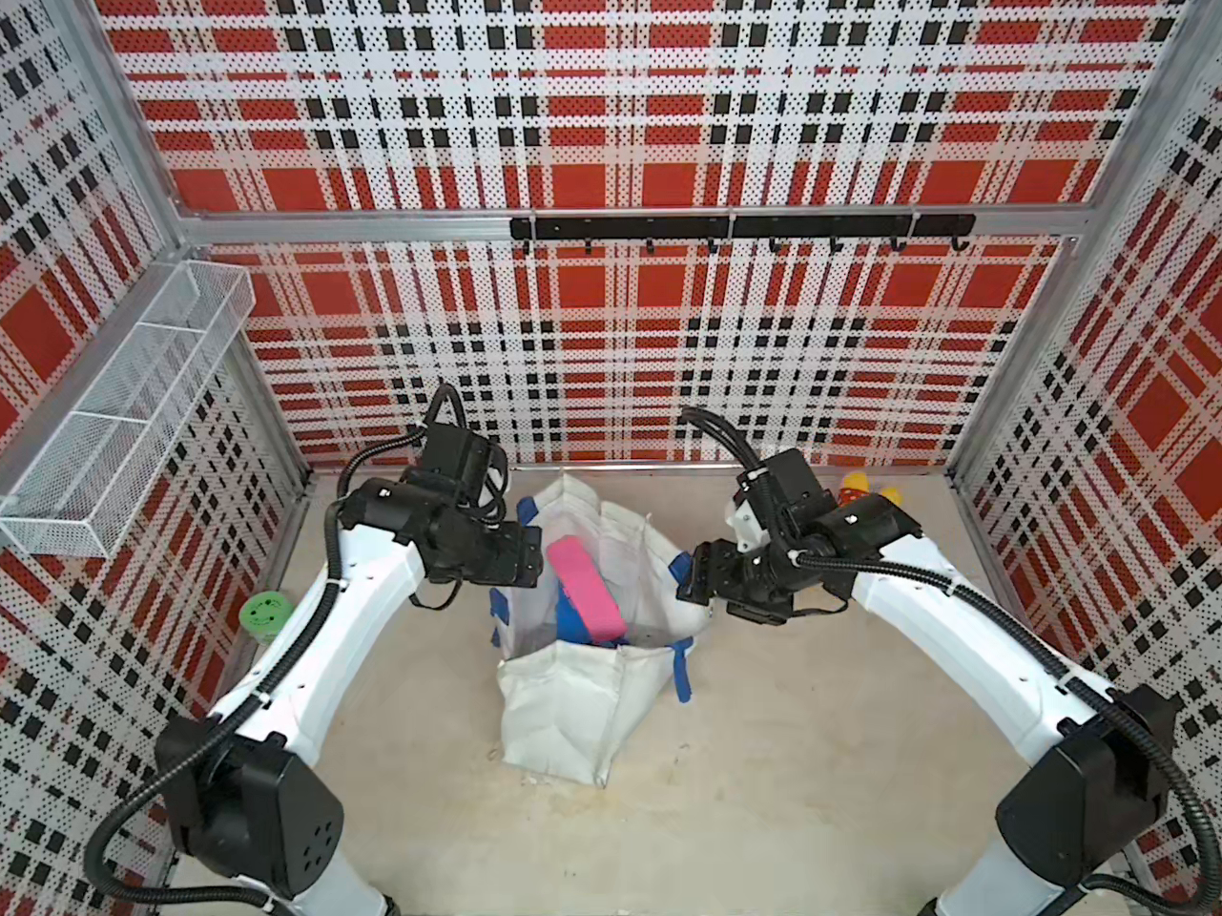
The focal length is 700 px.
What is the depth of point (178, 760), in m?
0.411
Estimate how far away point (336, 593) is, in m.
0.505
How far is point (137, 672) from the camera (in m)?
0.854
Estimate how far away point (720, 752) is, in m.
0.913
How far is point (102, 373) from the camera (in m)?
0.741
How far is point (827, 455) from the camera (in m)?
1.265
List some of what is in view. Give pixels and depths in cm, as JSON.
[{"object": "black hook rail", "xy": [765, 233], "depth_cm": 90.9}]
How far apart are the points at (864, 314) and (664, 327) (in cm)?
30.0
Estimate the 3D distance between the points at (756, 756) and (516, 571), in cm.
42.5
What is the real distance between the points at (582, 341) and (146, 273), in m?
0.577
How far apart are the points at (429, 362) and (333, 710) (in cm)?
73.9
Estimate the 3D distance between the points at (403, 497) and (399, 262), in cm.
55.0
